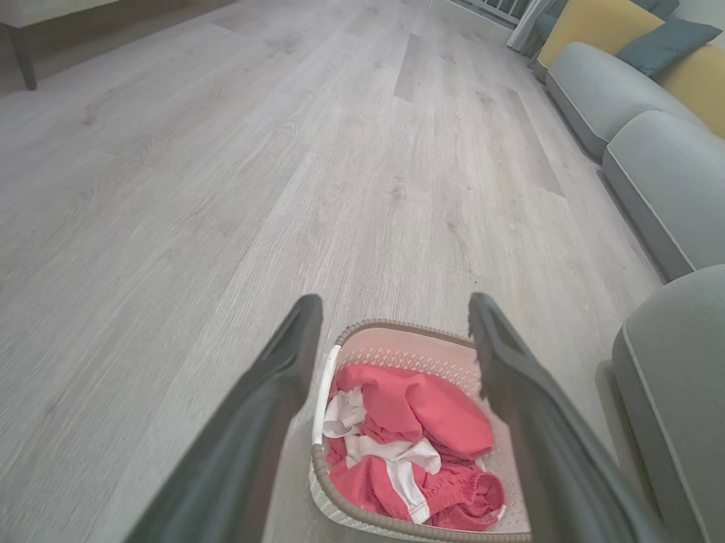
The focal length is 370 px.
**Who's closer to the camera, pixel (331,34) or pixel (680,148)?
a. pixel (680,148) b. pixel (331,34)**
a. pixel (680,148)

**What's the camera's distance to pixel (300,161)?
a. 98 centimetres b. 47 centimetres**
a. 98 centimetres

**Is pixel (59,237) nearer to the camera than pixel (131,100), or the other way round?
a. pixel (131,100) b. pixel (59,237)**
b. pixel (59,237)

